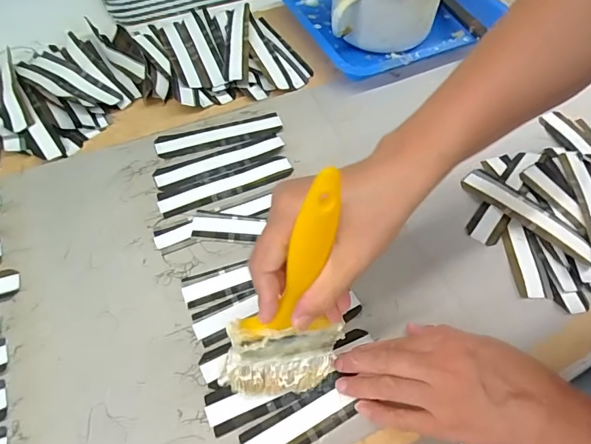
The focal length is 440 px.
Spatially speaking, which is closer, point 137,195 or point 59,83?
point 137,195

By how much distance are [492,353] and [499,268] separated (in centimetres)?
13.0

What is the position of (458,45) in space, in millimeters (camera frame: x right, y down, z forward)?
(212, -228, 574)

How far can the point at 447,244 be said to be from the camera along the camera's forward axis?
42.5cm

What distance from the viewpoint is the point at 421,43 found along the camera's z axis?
0.593 meters

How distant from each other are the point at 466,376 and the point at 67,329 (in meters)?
0.309

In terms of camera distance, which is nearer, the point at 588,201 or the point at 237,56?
the point at 588,201

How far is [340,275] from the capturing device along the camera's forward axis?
0.262m

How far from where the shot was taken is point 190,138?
48.8 centimetres

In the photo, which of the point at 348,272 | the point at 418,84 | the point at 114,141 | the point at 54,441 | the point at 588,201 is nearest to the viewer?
the point at 348,272

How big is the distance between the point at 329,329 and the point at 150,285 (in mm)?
174

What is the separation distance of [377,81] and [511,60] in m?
0.293

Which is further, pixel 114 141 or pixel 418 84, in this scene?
pixel 418 84

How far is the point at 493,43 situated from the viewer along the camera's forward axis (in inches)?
11.20

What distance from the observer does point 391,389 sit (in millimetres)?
310

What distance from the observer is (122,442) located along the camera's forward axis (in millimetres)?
317

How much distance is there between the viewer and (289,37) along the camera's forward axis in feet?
1.942

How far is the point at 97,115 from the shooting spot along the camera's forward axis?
49.5 cm

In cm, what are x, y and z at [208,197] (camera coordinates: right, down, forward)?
(-8.8, -2.4, 44.7)

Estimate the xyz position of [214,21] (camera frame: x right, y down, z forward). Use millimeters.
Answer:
(-105, -262, 578)

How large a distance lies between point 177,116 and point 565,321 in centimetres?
44.3

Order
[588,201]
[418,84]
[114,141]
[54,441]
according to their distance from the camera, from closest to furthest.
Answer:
[54,441] → [588,201] → [114,141] → [418,84]

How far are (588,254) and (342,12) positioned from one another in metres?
0.368
